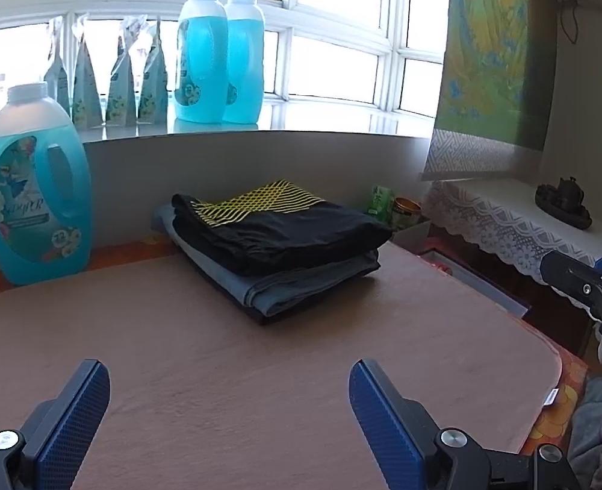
Input: How do the point at (531, 279) and the point at (70, 243) compare, which is closer to the camera?
Output: The point at (70, 243).
Input: Is the camera closer to the point at (127, 164) than to the point at (224, 94)?
Output: Yes.
Input: So which is further, the point at (130, 3) or the point at (192, 208)?
Output: The point at (130, 3).
